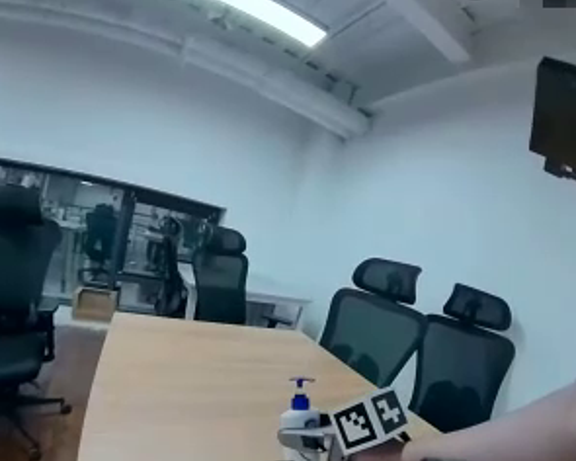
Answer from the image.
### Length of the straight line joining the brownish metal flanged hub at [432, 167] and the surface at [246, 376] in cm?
The camera can't see the brownish metal flanged hub from here.

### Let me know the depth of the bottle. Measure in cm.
Roughly 36.4 centimetres from the viewpoint.

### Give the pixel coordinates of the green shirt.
There isn't a green shirt in this view.

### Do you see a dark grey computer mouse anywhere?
No

